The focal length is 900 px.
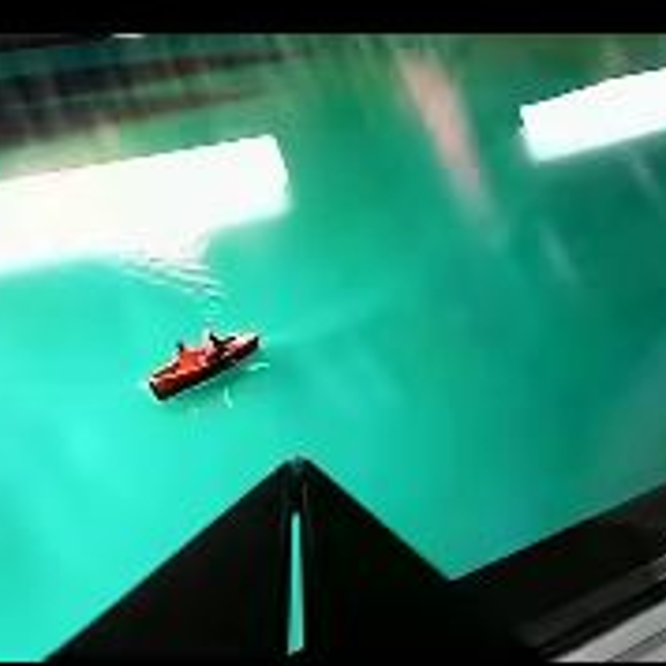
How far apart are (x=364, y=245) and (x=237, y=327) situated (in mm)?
113

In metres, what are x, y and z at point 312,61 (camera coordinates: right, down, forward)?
(-0.015, -0.194, 0.650)

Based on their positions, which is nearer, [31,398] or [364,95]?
[31,398]

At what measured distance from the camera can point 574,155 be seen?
714 millimetres

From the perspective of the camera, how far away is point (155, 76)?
1.932 feet

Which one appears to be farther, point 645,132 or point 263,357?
point 645,132

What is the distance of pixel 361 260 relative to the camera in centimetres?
59.4

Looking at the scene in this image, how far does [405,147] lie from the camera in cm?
64.9

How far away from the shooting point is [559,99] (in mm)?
737

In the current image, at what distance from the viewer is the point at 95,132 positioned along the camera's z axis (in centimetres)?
55.8

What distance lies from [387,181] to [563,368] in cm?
17.8

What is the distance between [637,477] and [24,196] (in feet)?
1.458

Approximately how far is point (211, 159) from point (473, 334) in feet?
0.684

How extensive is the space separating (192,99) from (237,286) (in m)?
0.138

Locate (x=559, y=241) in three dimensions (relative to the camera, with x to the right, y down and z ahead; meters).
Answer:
(0.165, -0.067, 0.671)

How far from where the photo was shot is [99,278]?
20.15 inches

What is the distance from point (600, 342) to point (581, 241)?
0.258 feet

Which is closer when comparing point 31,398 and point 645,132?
point 31,398

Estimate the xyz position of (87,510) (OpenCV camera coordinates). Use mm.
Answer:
(-130, 94, 467)

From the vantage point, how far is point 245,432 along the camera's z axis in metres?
0.519

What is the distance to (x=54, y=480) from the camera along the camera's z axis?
1.527ft
